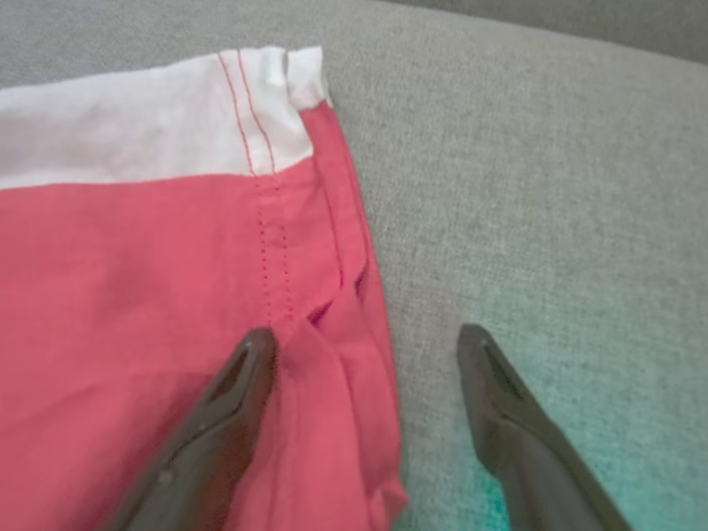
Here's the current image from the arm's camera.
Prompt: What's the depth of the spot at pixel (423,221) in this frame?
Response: 11.6 cm

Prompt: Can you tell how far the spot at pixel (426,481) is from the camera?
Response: 8.6 cm

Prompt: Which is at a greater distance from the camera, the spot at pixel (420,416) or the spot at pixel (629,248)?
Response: the spot at pixel (629,248)

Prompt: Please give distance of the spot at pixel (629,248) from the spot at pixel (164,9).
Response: 16.9 cm

